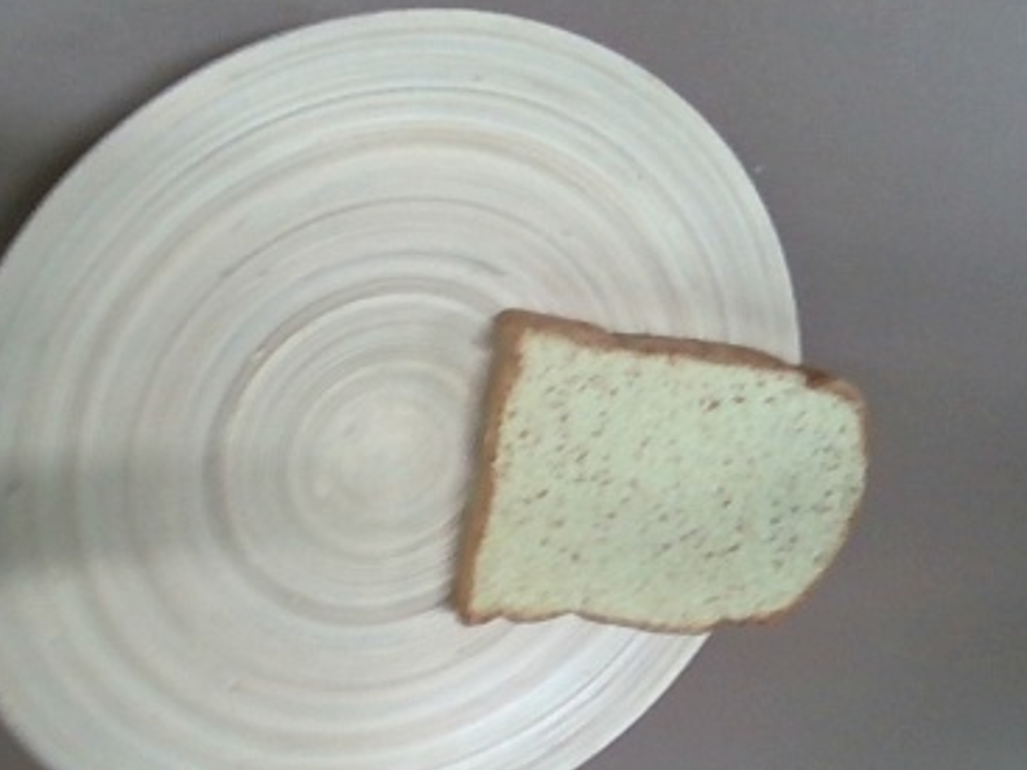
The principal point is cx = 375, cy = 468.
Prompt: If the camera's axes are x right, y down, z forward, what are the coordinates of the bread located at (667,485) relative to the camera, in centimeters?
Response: (10.4, 0.6, 38.8)

